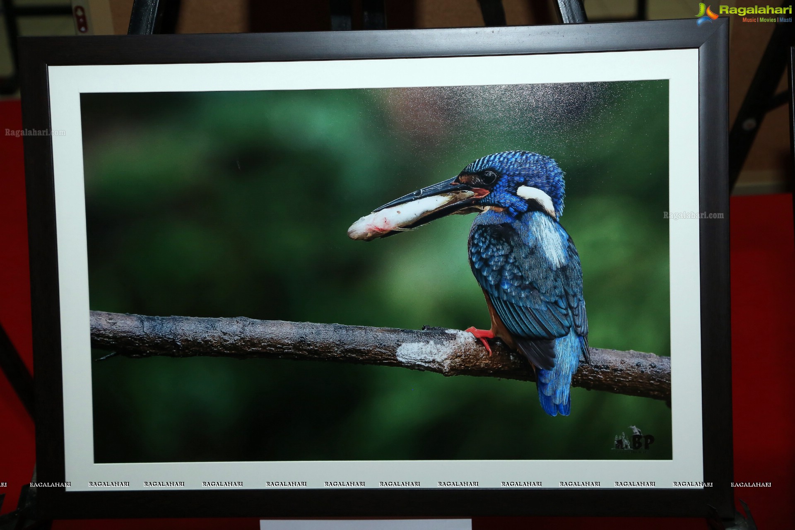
(1) Please tell me the depth of the framed photograph as seen from the camera. [inches] Round it.
Solution: 17 in
(2) What's the depth of the dark wooden picture frame in this frame (inches)? Round it.
Solution: 17 in
(3) Which of the point at (755, 293) and the point at (116, 52) is at the front, depth-wise?
Solution: the point at (116, 52)
(4) I want to know how far the point at (295, 73) is from the camera. [inches] Round it.
Solution: 17 in
(5) Depth reading at the point at (330, 273) (inches)? Round it.
Solution: 17 in
(6) Measure how far the dark wooden picture frame seen at (387, 47) and the point at (330, 273) are from each other. [inches] Round it.
Solution: 7 in
(7) I'd like to know the distance between the framed photograph seen at (359, 314) and the point at (295, 73). [inches] Round it.
Solution: 8 in
(8) Estimate how far the point at (755, 293) lies from the point at (116, 52) in the physical scene. [inches] Round it.
Solution: 25 in
